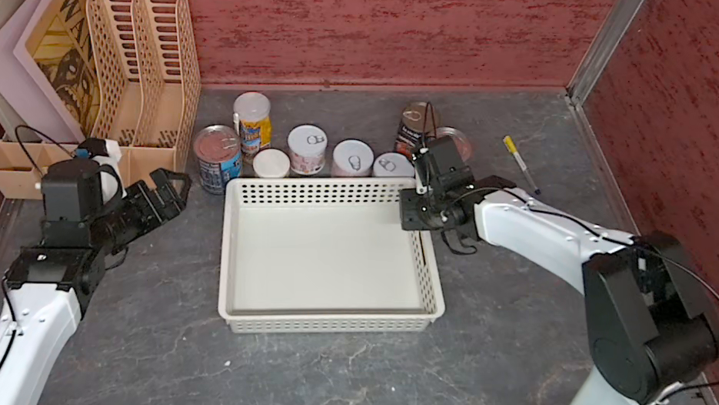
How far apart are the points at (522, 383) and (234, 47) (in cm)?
80.8
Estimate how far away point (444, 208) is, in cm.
71.2
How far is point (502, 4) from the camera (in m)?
1.100
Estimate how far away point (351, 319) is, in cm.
85.3
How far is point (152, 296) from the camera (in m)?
0.928
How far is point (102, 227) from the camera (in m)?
0.671
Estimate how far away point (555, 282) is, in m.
0.948
